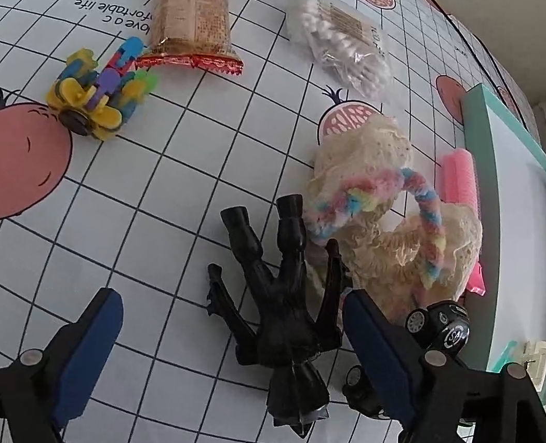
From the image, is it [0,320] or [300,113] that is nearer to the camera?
[0,320]

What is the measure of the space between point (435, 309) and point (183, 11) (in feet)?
0.60

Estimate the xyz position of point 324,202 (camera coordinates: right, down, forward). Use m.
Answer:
(0.021, -0.008, 0.130)

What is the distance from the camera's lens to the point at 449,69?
282 mm

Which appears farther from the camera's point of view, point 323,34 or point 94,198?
point 323,34

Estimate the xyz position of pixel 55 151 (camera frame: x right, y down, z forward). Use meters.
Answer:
(-0.101, -0.033, 0.122)

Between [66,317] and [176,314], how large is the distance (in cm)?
4.9

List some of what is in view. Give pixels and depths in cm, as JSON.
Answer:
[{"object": "car", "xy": [442, 323], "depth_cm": 10.5}]

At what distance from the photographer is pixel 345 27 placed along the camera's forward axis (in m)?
0.18

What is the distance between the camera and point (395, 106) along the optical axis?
0.22 metres

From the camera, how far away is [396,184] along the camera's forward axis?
12.2cm

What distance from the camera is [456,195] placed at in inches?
7.87

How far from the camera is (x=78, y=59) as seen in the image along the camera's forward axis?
101mm

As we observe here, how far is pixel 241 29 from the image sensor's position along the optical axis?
0.18 metres

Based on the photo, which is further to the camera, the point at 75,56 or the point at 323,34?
the point at 323,34

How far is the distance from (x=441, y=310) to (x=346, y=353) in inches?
2.62

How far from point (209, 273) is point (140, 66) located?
0.353 ft

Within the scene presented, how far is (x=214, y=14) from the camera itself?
0.476 feet
